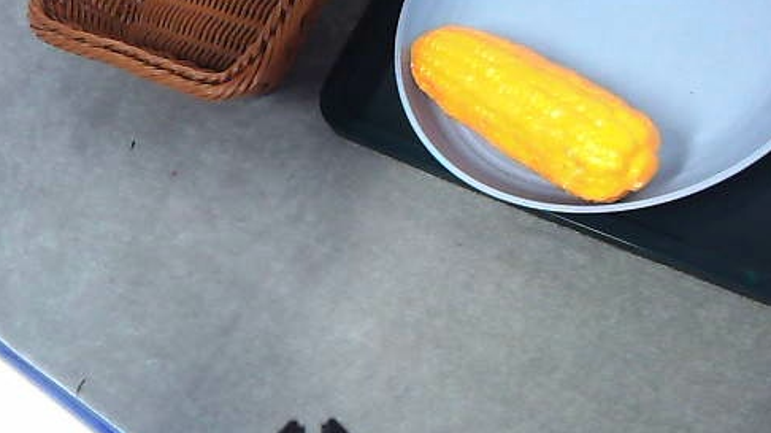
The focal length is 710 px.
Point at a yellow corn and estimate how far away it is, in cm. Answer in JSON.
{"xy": [556, 121], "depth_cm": 30.7}
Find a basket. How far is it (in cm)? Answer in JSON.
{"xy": [199, 2], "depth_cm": 46.4}
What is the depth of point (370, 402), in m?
0.348
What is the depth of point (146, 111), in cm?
46.6
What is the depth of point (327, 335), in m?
0.368
